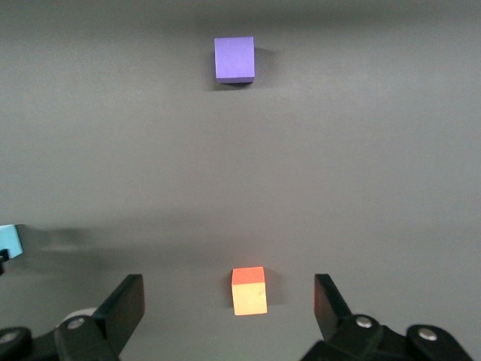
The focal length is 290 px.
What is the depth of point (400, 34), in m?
0.502
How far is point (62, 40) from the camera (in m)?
0.510
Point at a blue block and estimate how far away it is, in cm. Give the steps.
Location: (9, 236)
Edges: (4, 226), (14, 257)
Size in pixels = sqrt((14 - 4)^2 + (257 - 226)^2) = 33 px
Physical size ≈ 6.2 cm
Distance from the camera = focal length * physical size / size in pixels = 290 * 6.2 / 33 = 54.5 cm
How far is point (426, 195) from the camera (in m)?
0.551
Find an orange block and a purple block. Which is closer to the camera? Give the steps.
Orange block: at (248, 280), depth ≈ 53.6 cm
Purple block: at (234, 52), depth ≈ 45.6 cm
Comparison: 45.6 < 53.6
Closer: purple block
